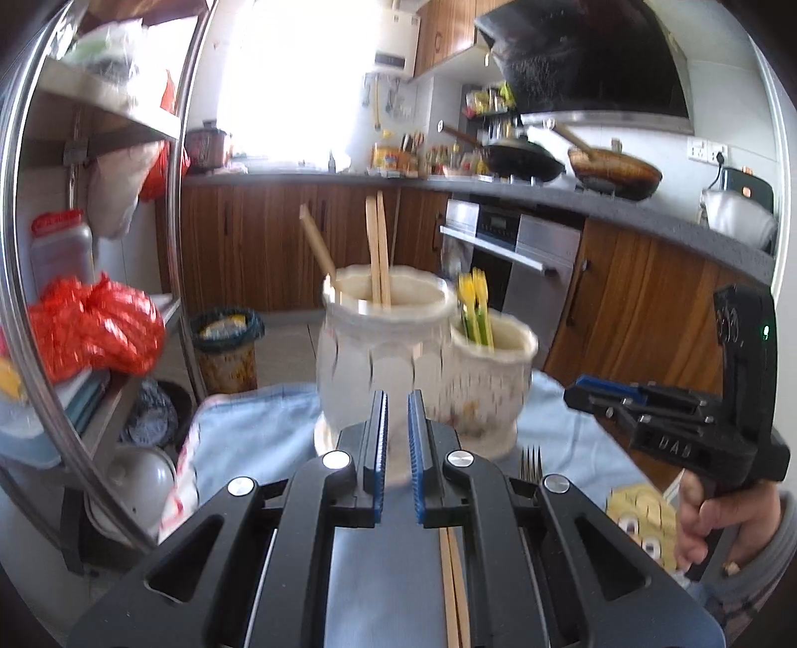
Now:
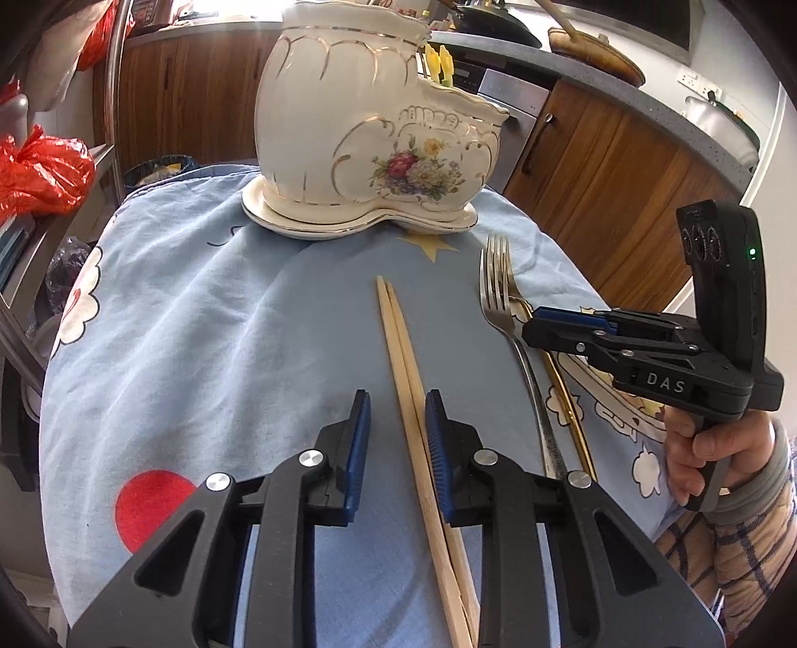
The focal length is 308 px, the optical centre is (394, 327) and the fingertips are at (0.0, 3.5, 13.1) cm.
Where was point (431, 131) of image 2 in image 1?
[468, 395]
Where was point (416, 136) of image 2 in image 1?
[456, 404]
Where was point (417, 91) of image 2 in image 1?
[454, 362]
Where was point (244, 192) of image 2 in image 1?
[315, 431]
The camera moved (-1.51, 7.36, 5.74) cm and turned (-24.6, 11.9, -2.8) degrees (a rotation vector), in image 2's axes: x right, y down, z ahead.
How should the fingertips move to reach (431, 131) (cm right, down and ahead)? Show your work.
Same point in image 1: (468, 395)
Lens distortion: too large to triangulate
Depth ≈ 15.5 cm
Right of the camera ≈ 2.1 cm
Down from the camera ≈ -11.6 cm
Offset = (right, down, depth) - fingertips = (2.1, -11.6, 15.5) - (0.0, 3.5, 13.1) = (2.1, -15.1, 2.4) cm
Would closing now pinch that exact spot? no
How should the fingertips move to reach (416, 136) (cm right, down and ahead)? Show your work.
Same point in image 1: (456, 404)
Lens distortion: too large to triangulate
Depth ≈ 15.4 cm
Right of the camera ≈ 1.3 cm
Down from the camera ≈ -11.1 cm
Offset = (right, down, depth) - fingertips = (1.3, -11.1, 15.4) - (0.0, 3.5, 13.1) = (1.3, -14.6, 2.3) cm
Would closing now pinch that exact spot? no
